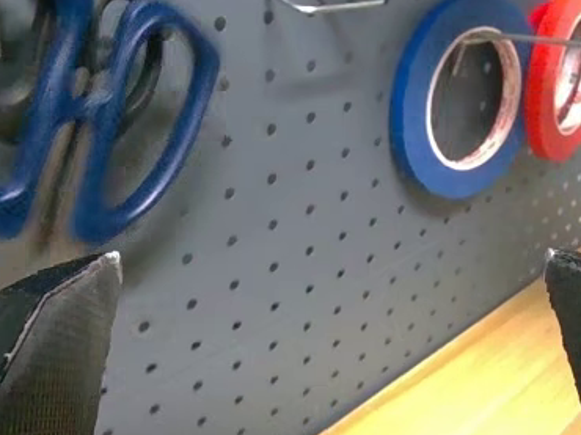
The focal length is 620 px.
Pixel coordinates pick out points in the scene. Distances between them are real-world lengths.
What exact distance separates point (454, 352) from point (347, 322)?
11.8 cm

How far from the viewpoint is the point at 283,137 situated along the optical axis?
0.28 m

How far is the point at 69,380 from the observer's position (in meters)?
0.08

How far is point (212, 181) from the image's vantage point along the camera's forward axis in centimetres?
26.4

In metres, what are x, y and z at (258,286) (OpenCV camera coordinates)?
(-0.016, 0.035, 0.308)

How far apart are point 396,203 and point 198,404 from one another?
0.513ft

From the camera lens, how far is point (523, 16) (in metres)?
0.35

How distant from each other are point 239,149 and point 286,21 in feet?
0.19

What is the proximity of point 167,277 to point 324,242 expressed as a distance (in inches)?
3.72

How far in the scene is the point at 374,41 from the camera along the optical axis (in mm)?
297

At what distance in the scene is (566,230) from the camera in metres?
0.53

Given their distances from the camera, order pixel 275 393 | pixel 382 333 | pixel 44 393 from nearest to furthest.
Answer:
pixel 44 393, pixel 275 393, pixel 382 333

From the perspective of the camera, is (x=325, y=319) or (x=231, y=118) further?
(x=325, y=319)

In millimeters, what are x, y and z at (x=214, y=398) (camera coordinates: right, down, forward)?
(-39, 93, 316)

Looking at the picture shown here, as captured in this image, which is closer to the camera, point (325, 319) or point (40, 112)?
point (40, 112)

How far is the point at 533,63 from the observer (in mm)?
366

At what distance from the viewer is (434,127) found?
350mm

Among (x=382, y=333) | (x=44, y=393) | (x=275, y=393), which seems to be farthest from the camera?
(x=382, y=333)

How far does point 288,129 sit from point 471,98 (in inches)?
5.47

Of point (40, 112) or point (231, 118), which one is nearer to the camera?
point (40, 112)

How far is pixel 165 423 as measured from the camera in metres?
0.30

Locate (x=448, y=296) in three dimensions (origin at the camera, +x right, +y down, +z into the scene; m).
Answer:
(0.110, 0.055, 0.435)

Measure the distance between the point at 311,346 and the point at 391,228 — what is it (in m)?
0.08
